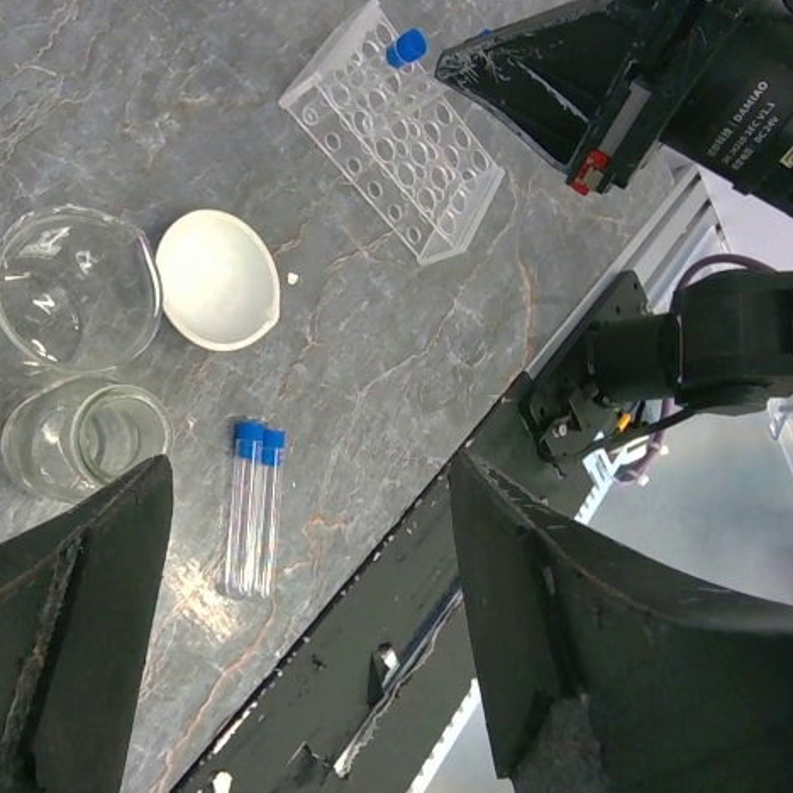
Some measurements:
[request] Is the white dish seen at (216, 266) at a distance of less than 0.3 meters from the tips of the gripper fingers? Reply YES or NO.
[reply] YES
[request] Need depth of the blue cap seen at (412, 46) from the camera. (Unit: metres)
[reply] 0.310 meters
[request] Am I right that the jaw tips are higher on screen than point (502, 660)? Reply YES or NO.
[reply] YES
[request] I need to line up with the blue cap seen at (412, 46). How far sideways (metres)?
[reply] 0.047 meters to the right
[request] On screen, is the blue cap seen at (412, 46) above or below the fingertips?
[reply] above
